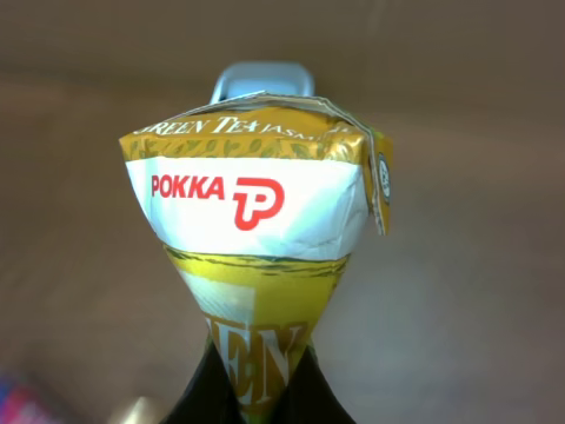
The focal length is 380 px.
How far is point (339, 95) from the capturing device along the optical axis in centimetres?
42.4

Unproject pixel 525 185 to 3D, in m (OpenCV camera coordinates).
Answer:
(0.222, -0.024, 0.362)

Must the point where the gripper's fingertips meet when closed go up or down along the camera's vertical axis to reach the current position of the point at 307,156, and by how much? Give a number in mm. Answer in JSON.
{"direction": "up", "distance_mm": 44}

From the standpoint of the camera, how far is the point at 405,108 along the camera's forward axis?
1.337ft

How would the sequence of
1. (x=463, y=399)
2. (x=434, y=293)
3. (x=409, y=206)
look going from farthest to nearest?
(x=409, y=206), (x=434, y=293), (x=463, y=399)

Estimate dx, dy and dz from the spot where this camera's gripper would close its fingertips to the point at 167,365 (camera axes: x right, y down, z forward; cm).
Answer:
(-9.4, 10.0, 23.2)

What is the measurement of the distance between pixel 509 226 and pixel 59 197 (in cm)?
45.2

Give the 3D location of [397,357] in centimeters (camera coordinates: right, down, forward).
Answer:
(9.2, 11.7, 31.4)

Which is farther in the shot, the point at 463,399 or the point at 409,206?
the point at 409,206

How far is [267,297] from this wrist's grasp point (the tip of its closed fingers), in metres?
0.034

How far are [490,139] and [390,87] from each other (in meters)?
0.110

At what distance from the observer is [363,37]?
0.356 metres

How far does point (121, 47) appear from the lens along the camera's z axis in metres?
0.430

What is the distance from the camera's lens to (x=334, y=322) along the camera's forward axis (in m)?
0.329

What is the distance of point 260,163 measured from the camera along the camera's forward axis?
66 millimetres

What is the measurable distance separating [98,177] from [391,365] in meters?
0.350

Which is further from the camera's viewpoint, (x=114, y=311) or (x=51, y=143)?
(x=51, y=143)

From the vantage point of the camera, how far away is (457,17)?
1.054ft

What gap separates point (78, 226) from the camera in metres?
0.390

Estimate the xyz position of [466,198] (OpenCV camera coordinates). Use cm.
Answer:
(16.9, -1.3, 36.2)

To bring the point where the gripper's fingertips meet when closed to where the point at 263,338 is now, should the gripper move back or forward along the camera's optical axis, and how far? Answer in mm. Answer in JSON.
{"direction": "back", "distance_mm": 27}

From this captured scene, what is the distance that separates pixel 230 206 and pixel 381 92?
386 millimetres

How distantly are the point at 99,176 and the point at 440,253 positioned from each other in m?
0.358

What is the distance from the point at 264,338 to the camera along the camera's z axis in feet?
0.222

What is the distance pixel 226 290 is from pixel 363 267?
292 millimetres

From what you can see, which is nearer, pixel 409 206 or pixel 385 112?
pixel 409 206

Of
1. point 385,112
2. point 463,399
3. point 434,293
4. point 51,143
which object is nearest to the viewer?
point 463,399
